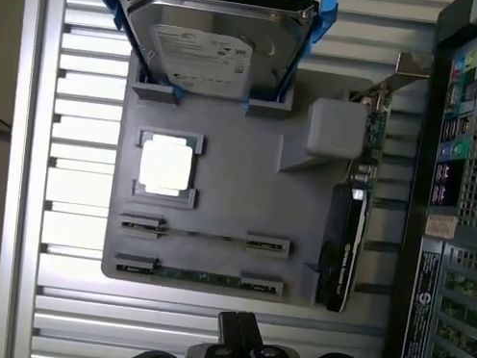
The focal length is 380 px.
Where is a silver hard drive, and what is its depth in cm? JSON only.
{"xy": [213, 43], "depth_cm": 22.2}
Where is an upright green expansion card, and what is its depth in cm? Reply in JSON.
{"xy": [350, 227], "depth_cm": 26.0}
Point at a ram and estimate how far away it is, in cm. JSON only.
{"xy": [198, 275], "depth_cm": 34.0}
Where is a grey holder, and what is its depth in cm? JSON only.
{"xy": [228, 188], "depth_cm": 33.4}
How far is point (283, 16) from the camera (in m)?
0.186
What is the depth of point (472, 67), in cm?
28.5
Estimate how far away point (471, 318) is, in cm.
27.5
